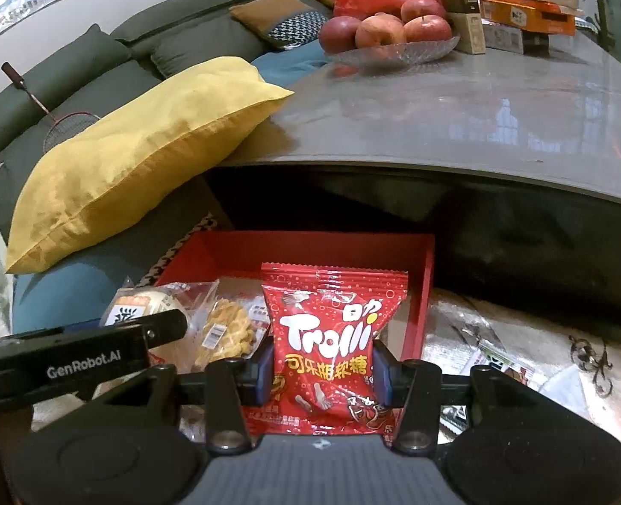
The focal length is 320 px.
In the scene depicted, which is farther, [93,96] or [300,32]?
[300,32]

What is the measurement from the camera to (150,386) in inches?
2.98

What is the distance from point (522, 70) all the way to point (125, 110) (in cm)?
61.3

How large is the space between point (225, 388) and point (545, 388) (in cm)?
23.9

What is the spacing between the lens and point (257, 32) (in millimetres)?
1097

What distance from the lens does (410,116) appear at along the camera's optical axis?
0.898ft

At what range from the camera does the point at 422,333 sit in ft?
0.683

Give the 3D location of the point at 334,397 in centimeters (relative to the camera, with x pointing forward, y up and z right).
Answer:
(12.2, -6.0, 1.0)

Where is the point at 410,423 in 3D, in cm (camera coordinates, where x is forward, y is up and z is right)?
(5.9, -3.7, 2.1)

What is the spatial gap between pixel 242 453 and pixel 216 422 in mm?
11

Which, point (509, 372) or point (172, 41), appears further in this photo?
point (172, 41)

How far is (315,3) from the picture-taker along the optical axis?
1319 mm

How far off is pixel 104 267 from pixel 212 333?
0.168 metres

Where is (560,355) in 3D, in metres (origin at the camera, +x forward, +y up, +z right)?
(0.213, -0.091, 0.229)

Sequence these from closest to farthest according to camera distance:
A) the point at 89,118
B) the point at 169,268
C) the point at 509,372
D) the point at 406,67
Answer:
the point at 509,372 < the point at 169,268 < the point at 406,67 < the point at 89,118

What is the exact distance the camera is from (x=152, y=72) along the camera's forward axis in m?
0.987

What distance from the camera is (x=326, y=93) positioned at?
41.0cm

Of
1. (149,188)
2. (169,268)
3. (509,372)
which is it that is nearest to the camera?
(509,372)

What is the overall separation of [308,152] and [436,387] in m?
0.240

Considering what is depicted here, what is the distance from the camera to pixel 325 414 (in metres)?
0.119

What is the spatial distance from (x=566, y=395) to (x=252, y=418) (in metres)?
0.227

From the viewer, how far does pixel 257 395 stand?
92 mm

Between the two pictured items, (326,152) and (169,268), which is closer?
(326,152)
